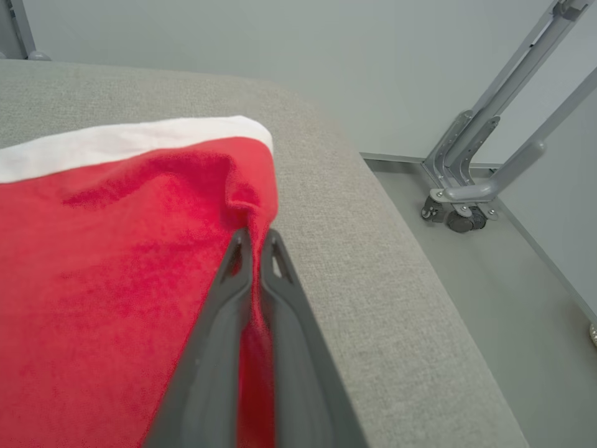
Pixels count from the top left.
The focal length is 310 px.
the floor located at (515, 298) vs pixel (499, 179), which is further away
Answer:
pixel (499, 179)
Which lies at a shorter distance from the camera: pixel (540, 81) or pixel (42, 121)?
Answer:
pixel (42, 121)
Can you tell me whether pixel (359, 399) or pixel (474, 279) is closer to the camera?
Answer:
pixel (359, 399)
